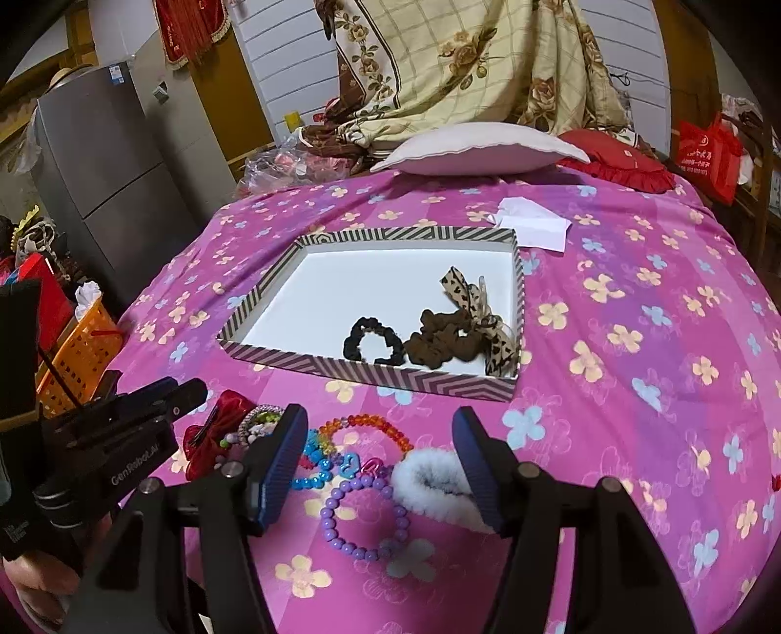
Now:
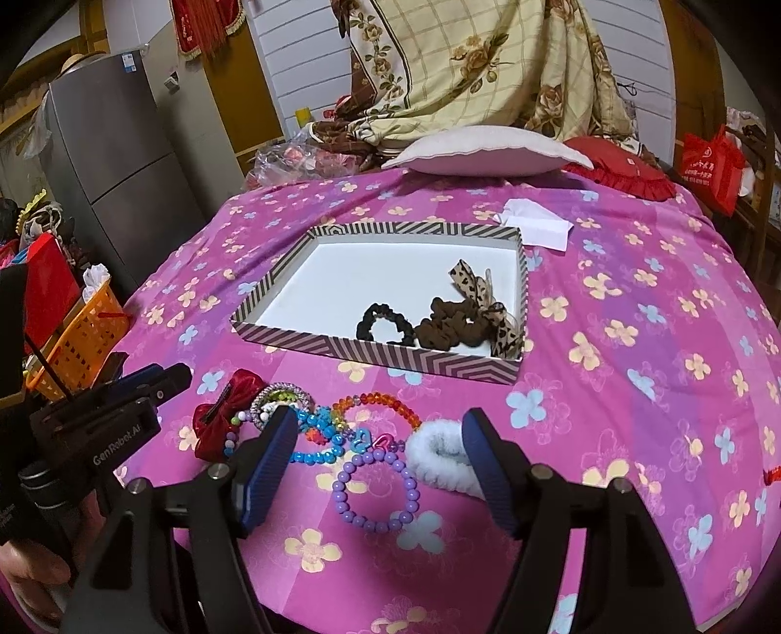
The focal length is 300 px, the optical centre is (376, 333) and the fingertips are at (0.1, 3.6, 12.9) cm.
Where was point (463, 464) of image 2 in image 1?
[452, 495]
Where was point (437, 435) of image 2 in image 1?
[425, 465]
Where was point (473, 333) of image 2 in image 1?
[466, 347]
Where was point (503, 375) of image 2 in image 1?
[497, 393]
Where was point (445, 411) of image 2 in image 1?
[436, 432]
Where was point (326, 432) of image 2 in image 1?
[313, 457]
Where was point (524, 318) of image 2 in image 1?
[521, 329]
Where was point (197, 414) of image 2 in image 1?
[187, 436]
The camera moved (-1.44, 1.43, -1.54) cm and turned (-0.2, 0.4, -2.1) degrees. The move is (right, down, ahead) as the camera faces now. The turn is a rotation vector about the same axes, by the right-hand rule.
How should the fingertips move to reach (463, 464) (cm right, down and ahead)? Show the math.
In image 1: (452, 495)
Lens distortion: too large to triangulate
Depth: about 17.1 cm
Right of the camera: about 5.5 cm
Down from the camera: about 8.3 cm
Offset = (right, down, depth) - fingertips = (5.5, 8.3, 17.1) - (0.1, 3.6, 12.9) = (5.4, 4.7, 4.2) cm
Between the fingers? no
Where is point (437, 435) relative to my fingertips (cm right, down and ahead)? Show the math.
In image 1: (425, 465)
Lens distortion: too large to triangulate
Depth: about 18.4 cm
Right of the camera: about 4.0 cm
Down from the camera: about 6.6 cm
Offset = (right, down, depth) - fingertips = (4.0, 6.6, 18.4) - (0.1, 3.6, 12.9) = (3.9, 3.0, 5.5) cm
Between the fingers? no
